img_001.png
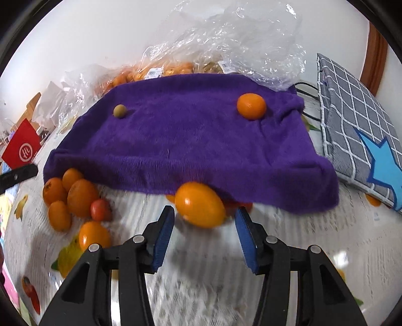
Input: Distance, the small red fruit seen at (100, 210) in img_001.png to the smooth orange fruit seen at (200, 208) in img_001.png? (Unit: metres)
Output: 0.093
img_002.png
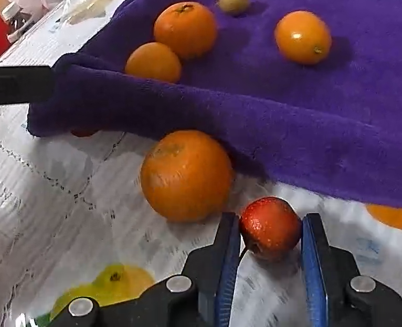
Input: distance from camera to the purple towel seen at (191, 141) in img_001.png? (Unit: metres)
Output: 0.174
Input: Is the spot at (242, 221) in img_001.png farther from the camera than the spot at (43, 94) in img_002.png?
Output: no
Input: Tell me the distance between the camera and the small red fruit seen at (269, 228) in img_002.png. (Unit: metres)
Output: 0.109
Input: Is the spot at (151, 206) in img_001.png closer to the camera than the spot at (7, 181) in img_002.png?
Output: yes
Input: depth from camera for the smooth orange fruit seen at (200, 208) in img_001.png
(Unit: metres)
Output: 0.107
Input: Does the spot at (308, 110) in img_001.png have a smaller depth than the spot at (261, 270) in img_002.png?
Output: no
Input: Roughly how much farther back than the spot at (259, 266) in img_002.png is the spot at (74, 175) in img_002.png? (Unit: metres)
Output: 0.061
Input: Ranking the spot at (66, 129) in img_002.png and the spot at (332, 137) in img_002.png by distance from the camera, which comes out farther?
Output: spot at (66, 129) in img_002.png
